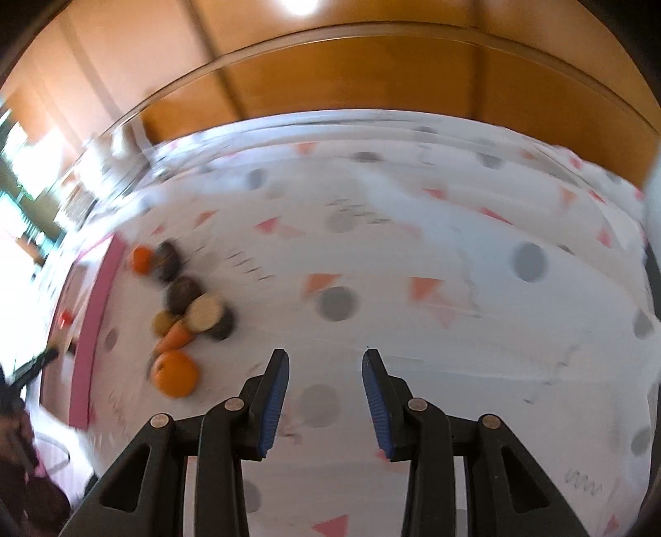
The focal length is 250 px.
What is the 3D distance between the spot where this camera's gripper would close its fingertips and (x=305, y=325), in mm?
69

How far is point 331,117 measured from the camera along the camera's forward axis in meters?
0.32

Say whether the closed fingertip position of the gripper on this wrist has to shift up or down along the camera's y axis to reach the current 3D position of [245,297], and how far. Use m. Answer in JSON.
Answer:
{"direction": "up", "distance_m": 0.028}

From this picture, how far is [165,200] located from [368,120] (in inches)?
13.08

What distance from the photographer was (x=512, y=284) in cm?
16.3

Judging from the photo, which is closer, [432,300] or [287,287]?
[432,300]

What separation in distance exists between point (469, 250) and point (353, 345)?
0.403 feet

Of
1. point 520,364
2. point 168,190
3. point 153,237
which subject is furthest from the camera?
point 168,190

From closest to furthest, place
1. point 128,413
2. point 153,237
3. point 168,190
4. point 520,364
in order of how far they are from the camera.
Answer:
point 520,364 < point 128,413 < point 153,237 < point 168,190

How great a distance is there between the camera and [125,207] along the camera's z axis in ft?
1.15

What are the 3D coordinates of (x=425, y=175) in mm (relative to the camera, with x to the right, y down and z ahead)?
(103, -115, 227)

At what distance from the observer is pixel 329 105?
1.036ft

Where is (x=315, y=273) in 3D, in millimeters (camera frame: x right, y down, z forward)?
(-8, -13, 217)

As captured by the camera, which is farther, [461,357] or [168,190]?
[168,190]

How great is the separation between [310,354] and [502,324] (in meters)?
0.15

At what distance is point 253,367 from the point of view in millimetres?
188

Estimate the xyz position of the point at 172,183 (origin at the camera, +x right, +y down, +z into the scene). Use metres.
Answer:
(-0.240, -0.165, 0.322)

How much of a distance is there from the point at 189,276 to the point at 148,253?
0.09m

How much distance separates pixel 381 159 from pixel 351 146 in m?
0.04

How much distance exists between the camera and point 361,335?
0.599ft

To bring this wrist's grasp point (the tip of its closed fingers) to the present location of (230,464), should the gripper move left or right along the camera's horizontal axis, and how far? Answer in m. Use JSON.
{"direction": "left", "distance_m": 0.025}

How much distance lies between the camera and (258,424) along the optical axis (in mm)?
69

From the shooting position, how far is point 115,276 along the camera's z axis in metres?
0.28

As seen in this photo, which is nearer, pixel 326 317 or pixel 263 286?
pixel 326 317

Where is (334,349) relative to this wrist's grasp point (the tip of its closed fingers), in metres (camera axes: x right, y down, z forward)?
(0.006, 0.008, 0.053)

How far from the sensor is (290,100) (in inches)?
12.74

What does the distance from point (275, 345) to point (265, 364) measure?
17mm
